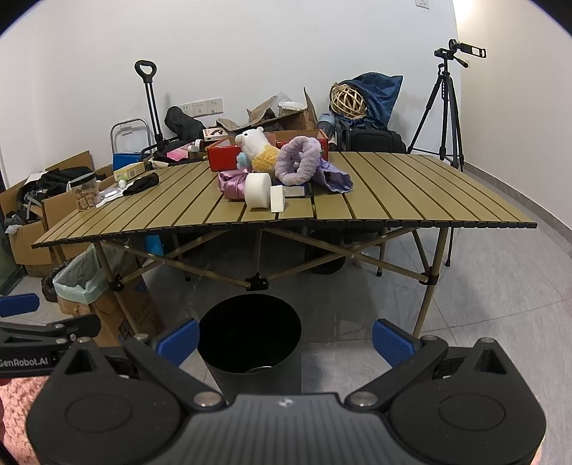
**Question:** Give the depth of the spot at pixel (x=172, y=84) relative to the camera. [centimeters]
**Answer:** About 119.9 cm

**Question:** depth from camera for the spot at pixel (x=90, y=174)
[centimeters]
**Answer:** About 59.1 cm

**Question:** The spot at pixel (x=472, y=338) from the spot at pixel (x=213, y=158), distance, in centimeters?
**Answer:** About 103.6 cm

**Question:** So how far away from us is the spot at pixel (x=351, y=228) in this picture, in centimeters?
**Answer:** About 40.8 cm

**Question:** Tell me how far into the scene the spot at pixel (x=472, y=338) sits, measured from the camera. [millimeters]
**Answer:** About 738 mm

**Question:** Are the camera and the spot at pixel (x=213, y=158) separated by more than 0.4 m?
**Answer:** Yes

